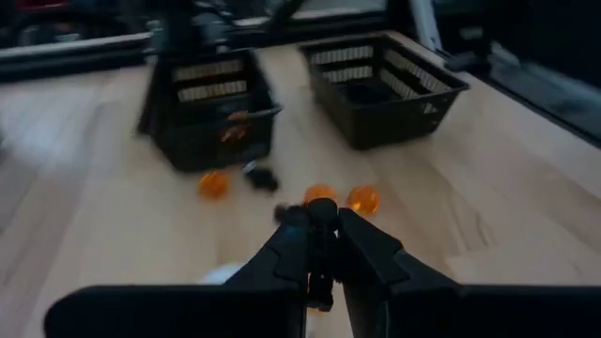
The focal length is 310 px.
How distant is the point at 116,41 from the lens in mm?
494

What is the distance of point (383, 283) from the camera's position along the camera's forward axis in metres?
0.06

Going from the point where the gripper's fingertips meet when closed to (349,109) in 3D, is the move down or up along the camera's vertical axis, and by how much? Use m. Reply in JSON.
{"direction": "up", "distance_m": 0.070}

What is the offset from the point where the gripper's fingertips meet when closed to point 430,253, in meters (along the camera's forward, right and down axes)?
(0.087, 0.073, 0.034)

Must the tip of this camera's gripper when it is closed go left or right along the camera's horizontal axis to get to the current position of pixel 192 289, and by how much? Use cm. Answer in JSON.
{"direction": "left", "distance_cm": 2.3}

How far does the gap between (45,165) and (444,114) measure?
38.4cm

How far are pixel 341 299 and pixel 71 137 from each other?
1.103 ft

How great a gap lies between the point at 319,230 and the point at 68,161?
0.31 m

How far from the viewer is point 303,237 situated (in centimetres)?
8.1

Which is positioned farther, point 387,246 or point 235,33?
point 235,33

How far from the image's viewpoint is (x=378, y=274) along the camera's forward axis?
0.06m

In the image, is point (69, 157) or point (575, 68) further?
point (575, 68)

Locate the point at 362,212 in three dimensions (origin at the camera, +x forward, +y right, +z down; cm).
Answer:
(22.4, 4.4, 3.0)

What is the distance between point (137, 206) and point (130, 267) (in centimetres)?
5.9

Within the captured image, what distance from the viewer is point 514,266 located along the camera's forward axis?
0.19 meters

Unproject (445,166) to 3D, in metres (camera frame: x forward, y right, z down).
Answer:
(0.260, 0.123, -0.004)

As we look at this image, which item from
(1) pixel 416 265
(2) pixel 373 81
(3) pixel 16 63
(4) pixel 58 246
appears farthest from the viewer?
(3) pixel 16 63

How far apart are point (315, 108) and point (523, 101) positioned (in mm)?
233

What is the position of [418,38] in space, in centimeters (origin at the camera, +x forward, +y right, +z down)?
(49.4, 18.9, -21.7)

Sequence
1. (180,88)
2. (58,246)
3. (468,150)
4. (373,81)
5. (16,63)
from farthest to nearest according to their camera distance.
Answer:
(16,63), (373,81), (180,88), (468,150), (58,246)

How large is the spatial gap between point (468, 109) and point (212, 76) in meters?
0.29

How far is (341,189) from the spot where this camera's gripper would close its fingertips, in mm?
139

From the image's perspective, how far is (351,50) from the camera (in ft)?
1.18

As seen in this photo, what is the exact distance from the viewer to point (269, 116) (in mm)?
245

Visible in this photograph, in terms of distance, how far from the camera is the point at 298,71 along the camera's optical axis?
0.43 m

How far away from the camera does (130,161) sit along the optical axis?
29.1 cm

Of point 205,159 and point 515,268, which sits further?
point 205,159
